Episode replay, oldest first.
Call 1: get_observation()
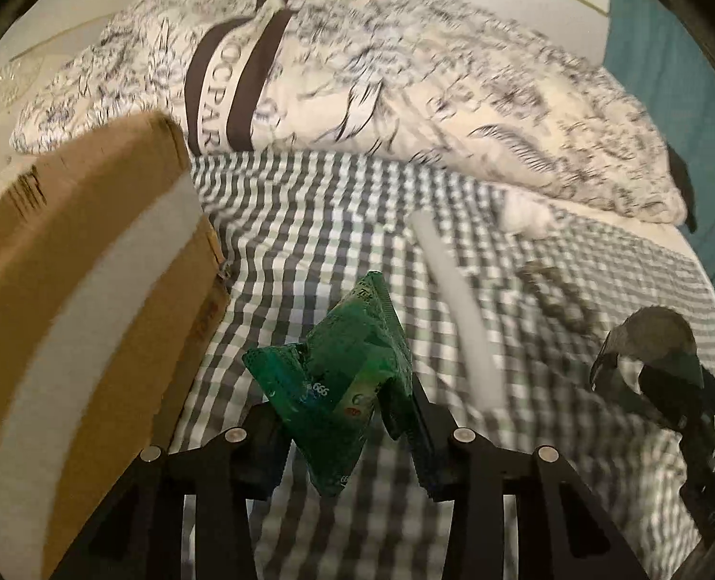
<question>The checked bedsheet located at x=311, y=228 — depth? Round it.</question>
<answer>10 in</answer>
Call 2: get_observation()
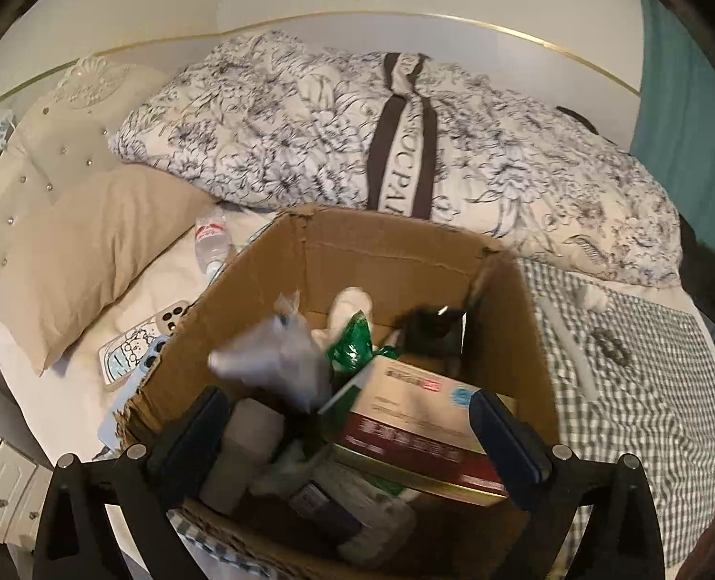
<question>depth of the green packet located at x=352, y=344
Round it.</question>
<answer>10 in</answer>
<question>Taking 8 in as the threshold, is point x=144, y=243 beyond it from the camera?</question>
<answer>yes</answer>
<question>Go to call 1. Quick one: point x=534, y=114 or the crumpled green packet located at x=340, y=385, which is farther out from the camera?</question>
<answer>point x=534, y=114</answer>
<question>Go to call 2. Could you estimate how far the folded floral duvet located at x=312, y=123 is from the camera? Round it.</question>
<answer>19 in</answer>
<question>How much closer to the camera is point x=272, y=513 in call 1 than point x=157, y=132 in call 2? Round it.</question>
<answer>13 in</answer>
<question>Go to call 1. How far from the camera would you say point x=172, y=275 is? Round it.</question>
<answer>5 in</answer>
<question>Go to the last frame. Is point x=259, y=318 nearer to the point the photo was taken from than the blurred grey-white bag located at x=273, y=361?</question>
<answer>no</answer>
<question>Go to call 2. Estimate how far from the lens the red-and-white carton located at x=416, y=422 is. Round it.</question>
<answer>6 in</answer>
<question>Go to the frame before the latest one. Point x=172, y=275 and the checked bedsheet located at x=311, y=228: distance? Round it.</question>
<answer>6 in</answer>
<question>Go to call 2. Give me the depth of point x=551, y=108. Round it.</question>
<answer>24 in</answer>
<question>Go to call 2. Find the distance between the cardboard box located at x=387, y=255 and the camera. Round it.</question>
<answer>12 in</answer>
